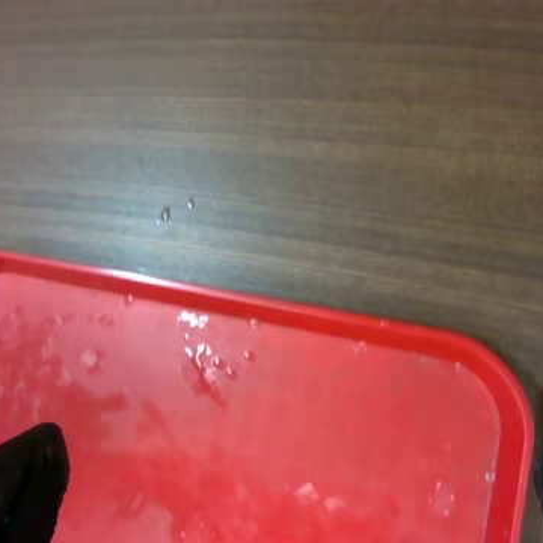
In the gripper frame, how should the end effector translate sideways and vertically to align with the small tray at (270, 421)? You'd move 0.8 inches left and 5.1 inches down.
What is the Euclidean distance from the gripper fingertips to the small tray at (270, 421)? I estimate 7.9 inches.
